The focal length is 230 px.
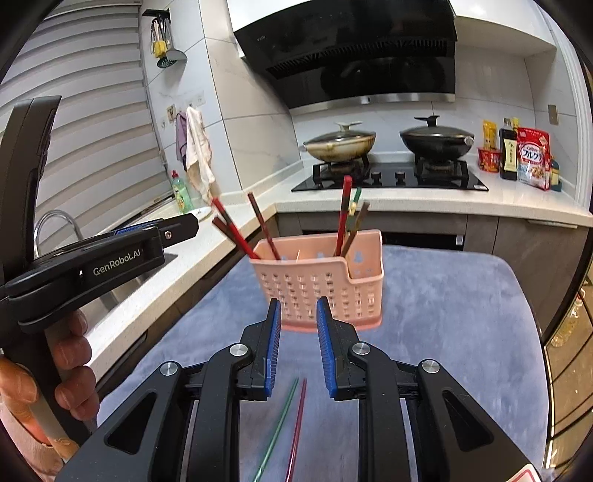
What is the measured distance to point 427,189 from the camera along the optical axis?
0.668 metres

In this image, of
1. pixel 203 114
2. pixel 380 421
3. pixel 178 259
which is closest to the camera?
pixel 380 421

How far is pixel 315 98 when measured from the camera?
1.009 m

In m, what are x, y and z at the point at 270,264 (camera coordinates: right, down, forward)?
(-0.038, 0.020, 0.309)

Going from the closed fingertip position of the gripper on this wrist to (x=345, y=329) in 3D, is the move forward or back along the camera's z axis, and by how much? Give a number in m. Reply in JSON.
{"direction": "back", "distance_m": 0.037}

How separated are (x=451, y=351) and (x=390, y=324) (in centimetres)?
11.4

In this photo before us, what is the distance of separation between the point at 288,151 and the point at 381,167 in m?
0.510

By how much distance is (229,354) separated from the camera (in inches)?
2.93

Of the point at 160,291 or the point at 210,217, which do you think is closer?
the point at 160,291

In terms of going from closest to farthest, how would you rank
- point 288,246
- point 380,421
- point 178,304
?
point 380,421
point 288,246
point 178,304

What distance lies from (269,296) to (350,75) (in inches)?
41.24

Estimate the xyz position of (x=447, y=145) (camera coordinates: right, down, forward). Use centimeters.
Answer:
(51.9, -35.8, 61.3)

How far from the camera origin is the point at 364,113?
1.022 m

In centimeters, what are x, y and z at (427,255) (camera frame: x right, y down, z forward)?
(30.0, 1.5, 47.1)

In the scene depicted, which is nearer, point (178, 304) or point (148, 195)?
point (178, 304)

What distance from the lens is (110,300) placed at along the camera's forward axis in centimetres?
65.9

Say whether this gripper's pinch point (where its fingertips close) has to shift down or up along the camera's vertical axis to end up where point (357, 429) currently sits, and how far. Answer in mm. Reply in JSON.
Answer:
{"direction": "down", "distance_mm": 184}

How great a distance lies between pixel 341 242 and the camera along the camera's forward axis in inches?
10.93

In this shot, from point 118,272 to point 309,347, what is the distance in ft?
1.049

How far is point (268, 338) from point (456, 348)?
0.326m

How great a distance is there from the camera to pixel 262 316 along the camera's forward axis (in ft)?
1.385

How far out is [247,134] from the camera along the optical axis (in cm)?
87.5

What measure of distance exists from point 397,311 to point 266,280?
0.752ft

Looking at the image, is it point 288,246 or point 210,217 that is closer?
point 288,246

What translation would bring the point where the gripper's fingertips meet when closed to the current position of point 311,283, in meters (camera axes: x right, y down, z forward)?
(0.018, 0.011, 0.183)

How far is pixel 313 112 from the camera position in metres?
1.128

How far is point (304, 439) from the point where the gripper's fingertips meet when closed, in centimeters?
21.4
